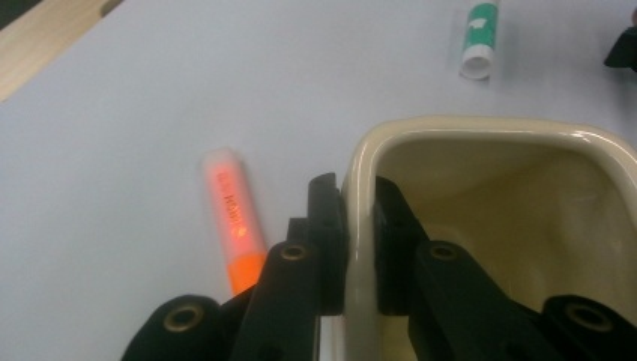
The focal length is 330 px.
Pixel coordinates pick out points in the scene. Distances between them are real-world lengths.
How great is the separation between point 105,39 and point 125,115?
0.09 m

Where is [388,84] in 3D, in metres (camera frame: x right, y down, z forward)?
(0.059, -0.081, 0.275)

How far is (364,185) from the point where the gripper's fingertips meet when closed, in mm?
27

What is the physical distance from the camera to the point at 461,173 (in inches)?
3.88

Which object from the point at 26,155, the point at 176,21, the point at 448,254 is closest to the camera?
the point at 448,254

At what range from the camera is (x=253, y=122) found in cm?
25.2

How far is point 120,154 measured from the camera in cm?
23.4

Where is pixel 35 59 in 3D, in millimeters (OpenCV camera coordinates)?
(-266, -114, 304)

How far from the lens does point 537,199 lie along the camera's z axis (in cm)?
9.4

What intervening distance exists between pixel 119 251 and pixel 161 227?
2.8 cm

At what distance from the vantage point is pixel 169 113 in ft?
0.83

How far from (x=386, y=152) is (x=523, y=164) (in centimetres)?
3.8

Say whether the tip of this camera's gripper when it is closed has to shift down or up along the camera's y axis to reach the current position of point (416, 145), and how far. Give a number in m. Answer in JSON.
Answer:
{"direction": "up", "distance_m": 0.017}

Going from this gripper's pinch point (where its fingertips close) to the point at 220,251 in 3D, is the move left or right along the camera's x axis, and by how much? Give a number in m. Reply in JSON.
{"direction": "left", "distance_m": 0.071}

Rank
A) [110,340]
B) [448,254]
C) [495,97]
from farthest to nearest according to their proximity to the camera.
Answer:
[495,97] → [110,340] → [448,254]

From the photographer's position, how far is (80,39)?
0.29m

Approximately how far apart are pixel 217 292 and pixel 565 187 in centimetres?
17.7

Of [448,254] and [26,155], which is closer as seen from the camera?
[448,254]

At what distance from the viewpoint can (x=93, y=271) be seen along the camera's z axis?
0.20m

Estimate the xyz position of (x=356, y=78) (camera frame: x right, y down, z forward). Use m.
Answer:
(0.032, -0.087, 0.278)

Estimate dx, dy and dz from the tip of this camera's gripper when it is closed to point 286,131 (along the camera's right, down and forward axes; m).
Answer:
(-0.034, -0.045, 0.135)

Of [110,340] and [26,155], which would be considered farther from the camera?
[26,155]

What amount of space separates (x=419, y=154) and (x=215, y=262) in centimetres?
15.3

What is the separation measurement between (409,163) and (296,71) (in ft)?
0.68

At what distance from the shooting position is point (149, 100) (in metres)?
0.26

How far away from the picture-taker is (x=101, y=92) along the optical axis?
26.0cm

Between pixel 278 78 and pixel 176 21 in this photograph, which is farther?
pixel 176 21
